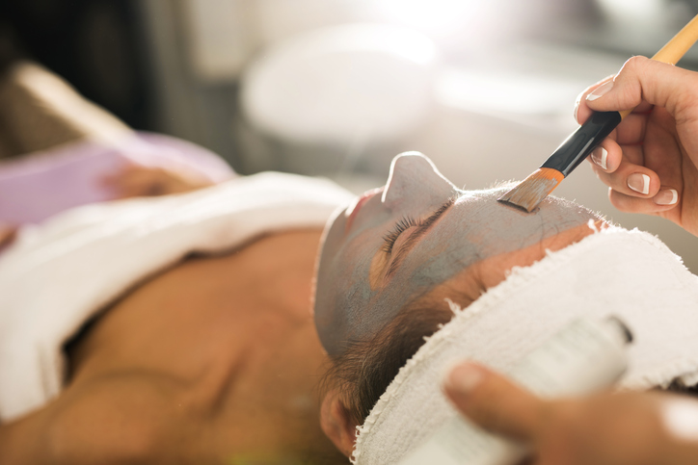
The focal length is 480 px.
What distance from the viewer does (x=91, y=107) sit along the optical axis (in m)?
1.47

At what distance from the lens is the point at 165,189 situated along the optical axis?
1.14 meters

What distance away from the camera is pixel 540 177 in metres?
0.37

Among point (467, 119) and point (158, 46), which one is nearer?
point (467, 119)

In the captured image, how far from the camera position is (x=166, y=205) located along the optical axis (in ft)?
3.13

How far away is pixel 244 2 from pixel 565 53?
1.15 m

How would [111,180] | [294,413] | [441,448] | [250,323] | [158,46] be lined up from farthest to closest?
1. [158,46]
2. [111,180]
3. [250,323]
4. [294,413]
5. [441,448]

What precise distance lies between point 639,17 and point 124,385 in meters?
0.84

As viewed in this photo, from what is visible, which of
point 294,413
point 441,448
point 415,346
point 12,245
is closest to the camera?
point 441,448

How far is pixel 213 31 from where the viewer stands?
158cm

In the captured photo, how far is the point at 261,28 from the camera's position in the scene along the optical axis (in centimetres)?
159

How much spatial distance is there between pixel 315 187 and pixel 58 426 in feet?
1.83

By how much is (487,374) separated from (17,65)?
2.06 meters

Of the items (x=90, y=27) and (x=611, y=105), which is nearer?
(x=611, y=105)

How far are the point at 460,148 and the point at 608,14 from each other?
31 centimetres

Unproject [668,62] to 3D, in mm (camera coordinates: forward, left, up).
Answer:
(404, -270, 144)

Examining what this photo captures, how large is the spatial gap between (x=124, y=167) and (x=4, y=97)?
27.8 inches

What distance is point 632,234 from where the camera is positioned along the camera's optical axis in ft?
1.06

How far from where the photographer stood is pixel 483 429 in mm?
220

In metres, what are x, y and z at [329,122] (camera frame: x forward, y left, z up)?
(1.20, 0.05, 0.27)

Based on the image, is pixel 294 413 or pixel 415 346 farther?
pixel 294 413

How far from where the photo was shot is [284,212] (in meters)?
0.84

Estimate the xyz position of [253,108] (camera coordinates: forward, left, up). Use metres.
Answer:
(1.44, 0.29, 0.37)
